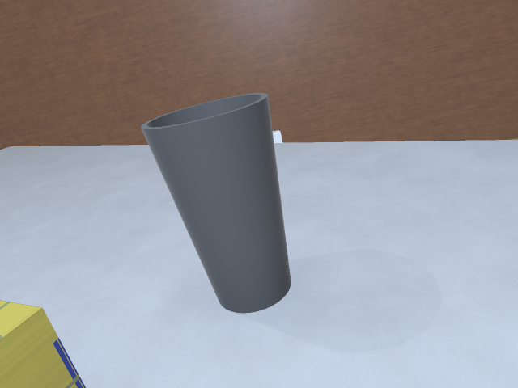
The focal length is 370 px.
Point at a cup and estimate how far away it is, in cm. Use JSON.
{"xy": [227, 195], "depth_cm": 17.6}
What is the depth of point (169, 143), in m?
0.167
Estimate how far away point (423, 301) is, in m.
0.187
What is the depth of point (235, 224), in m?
0.183
